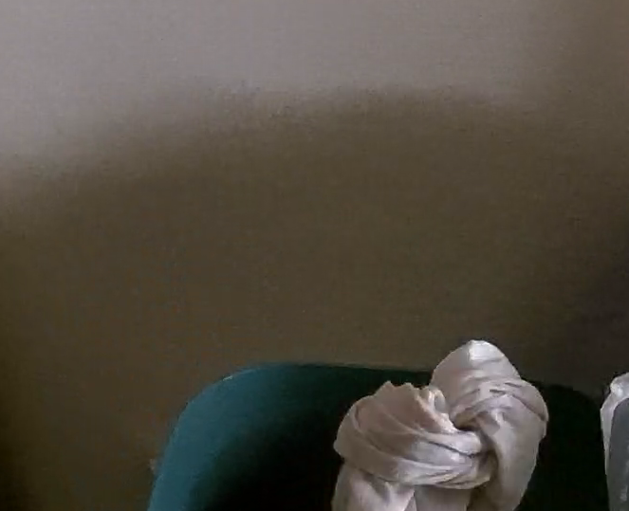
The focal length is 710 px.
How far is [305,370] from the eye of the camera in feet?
1.103

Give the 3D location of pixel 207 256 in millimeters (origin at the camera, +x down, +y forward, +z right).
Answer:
(-1, 603, -91)

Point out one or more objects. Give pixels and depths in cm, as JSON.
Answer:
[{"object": "knotted white plastic bag", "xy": [430, 504], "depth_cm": 12.5}]

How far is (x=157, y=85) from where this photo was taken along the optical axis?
538mm

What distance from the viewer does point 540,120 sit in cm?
52.3

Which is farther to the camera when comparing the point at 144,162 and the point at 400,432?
the point at 144,162

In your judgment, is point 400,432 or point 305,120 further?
point 305,120

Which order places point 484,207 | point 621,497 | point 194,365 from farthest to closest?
point 194,365, point 484,207, point 621,497

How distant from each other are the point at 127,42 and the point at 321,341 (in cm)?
30.6

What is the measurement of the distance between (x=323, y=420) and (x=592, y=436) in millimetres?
135

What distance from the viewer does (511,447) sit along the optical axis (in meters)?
0.126

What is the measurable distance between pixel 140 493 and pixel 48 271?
0.922 ft

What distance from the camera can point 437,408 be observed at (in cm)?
12.9

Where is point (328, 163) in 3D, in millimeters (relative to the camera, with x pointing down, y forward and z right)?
(-72, 557, 10)

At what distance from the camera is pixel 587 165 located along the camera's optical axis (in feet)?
1.750

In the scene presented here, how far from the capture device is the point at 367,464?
128mm

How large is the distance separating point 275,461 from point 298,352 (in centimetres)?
28.5

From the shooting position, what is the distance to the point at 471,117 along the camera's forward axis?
0.528 m
